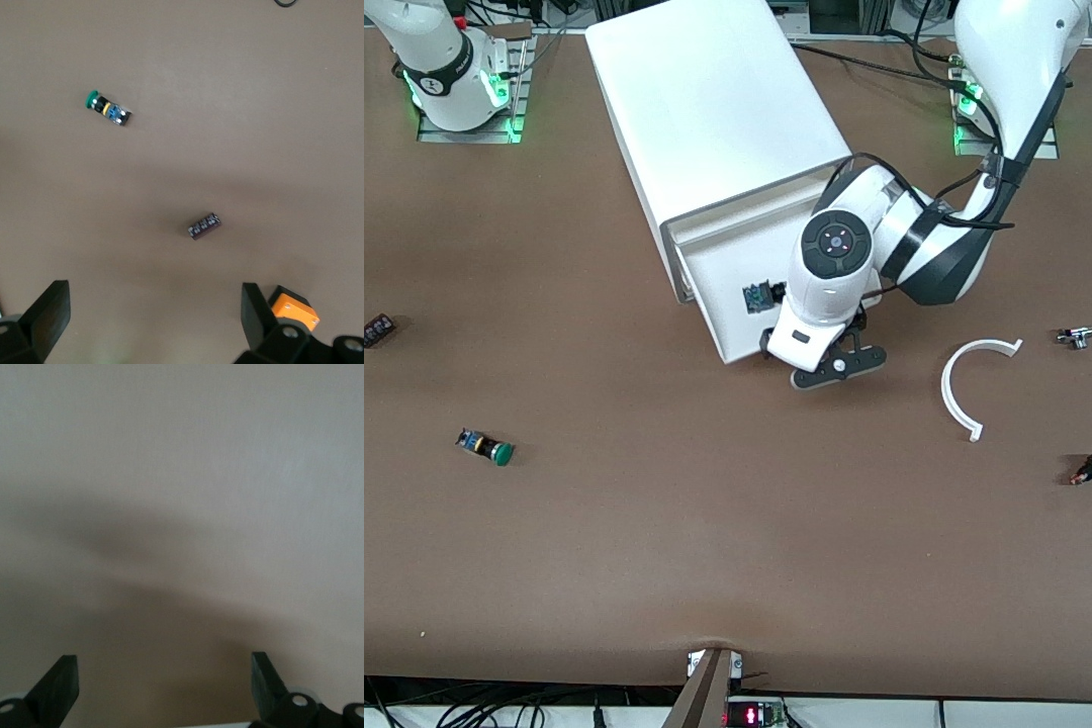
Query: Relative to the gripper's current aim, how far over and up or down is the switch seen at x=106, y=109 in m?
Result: left by 0.116 metres, then up by 0.152 metres
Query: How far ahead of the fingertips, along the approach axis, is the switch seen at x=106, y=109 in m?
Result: 0.394 metres
